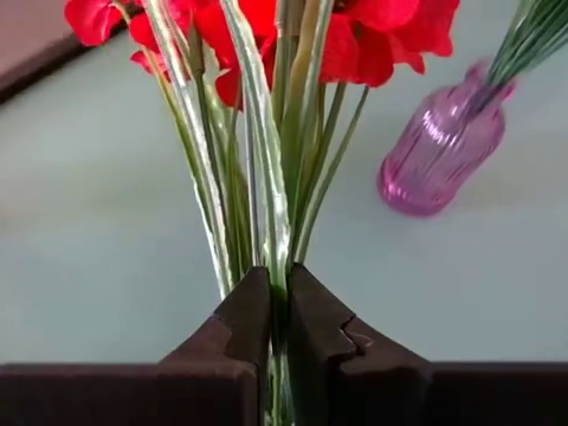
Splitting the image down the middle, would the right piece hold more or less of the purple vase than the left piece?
more
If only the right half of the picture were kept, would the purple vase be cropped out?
no
